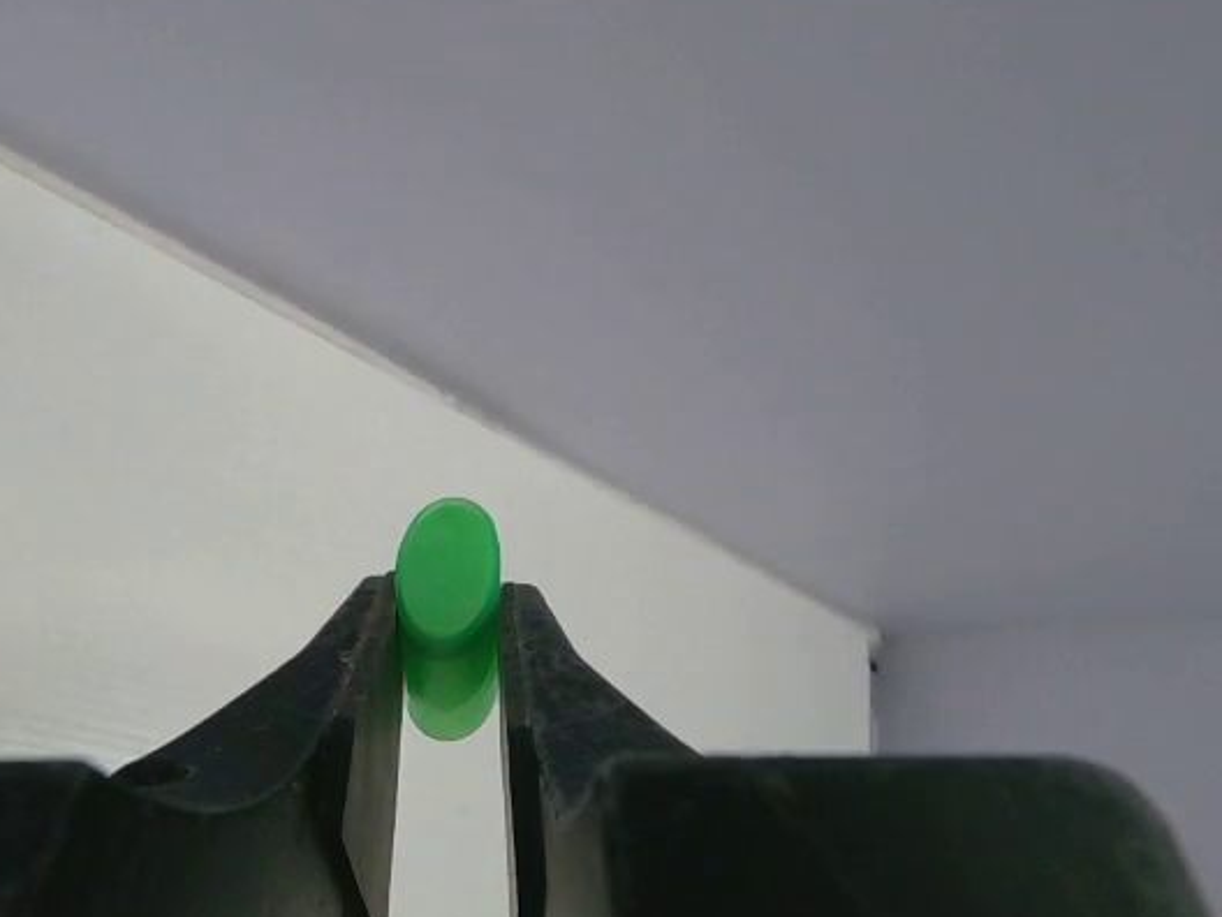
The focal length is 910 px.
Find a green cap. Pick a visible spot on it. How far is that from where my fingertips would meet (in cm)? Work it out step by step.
Where the fingertips would meet: pixel (452, 598), depth: about 14.9 cm
Green cap: pixel (447, 573), depth: about 13.2 cm
Forward = object depth - fingertip depth = 13.2 - 14.9 = -1.7 cm
Right of the fingertips: about 0.0 cm
Down from the fingertips: about -0.5 cm
Total distance = sqrt(forward^2 + right^2 + down^2) = sqrt((-1.7)^2 + 0.0^2 + (-0.5)^2) = 1.8 cm
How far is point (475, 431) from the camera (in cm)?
47.3
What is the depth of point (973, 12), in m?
0.220
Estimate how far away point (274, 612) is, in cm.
36.9
